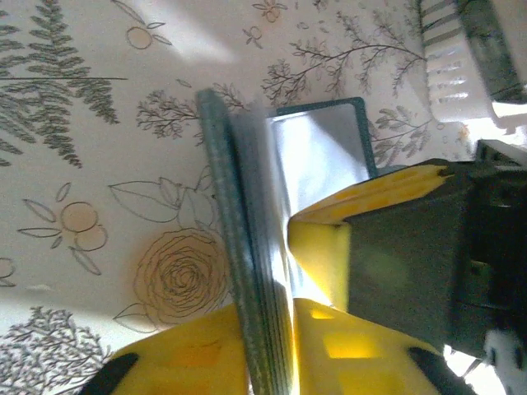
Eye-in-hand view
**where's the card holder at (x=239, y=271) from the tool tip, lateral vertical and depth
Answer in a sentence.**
In the tool frame, the card holder at (x=239, y=271) is offset from the fingertips by 0.008 metres left, 0.021 metres up and 0.007 metres back.

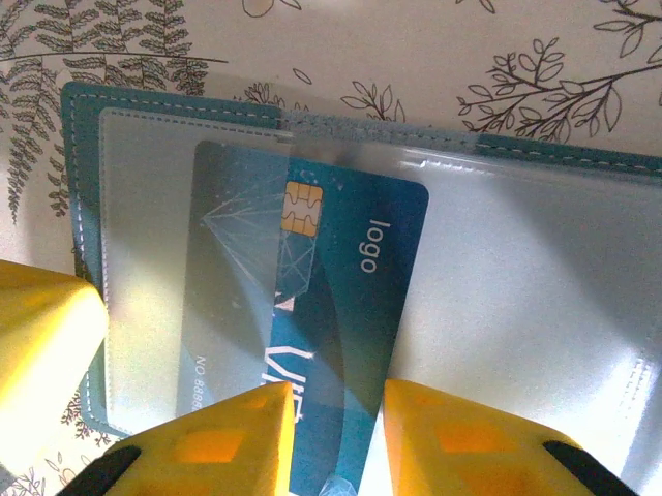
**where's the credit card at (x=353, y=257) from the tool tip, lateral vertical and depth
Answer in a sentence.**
In the tool frame, the credit card is offset from the fingertips by 0.003 metres right, 0.031 metres up and 0.012 metres forward.

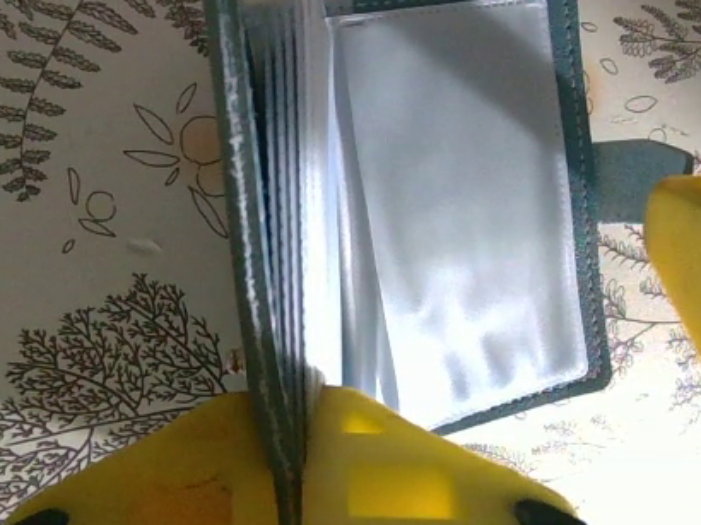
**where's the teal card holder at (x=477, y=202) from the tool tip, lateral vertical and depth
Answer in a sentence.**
In the tool frame, the teal card holder at (x=477, y=202) is offset from the fingertips by 0.044 metres right, 0.001 metres up and 0.068 metres forward.

